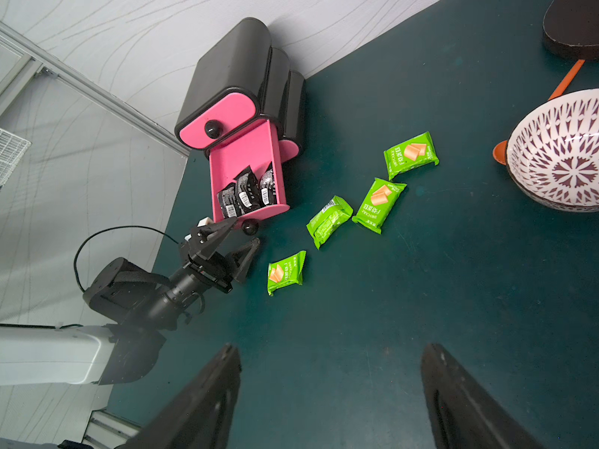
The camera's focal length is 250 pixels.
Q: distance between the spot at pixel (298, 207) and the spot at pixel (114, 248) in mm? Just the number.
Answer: 620
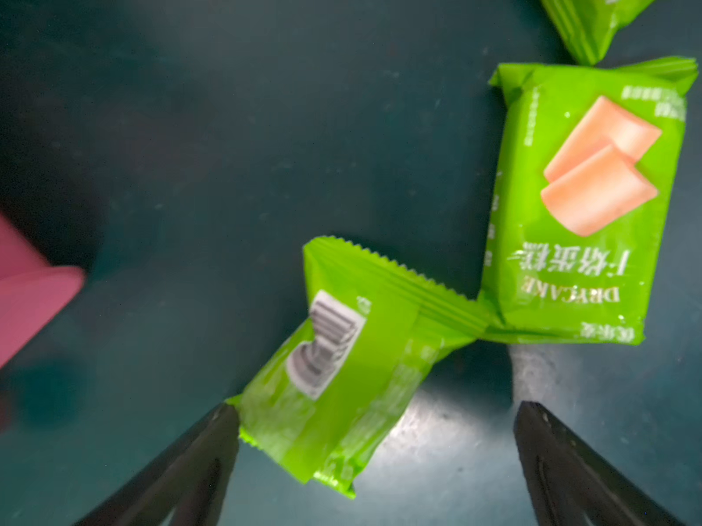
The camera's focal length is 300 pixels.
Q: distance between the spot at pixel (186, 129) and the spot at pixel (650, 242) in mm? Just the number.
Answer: 151
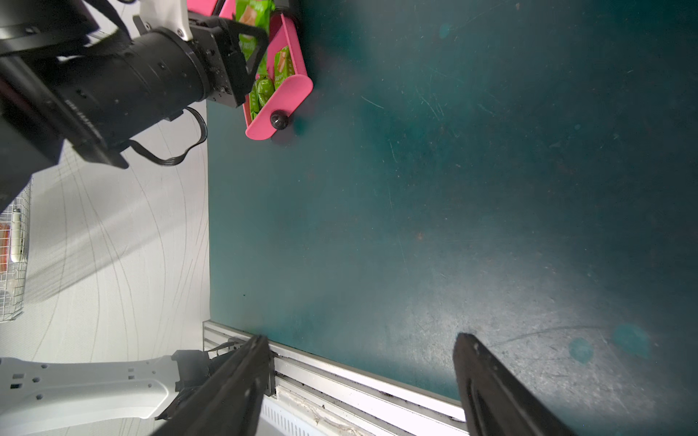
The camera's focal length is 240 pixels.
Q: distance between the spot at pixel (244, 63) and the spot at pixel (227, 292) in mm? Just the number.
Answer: 523
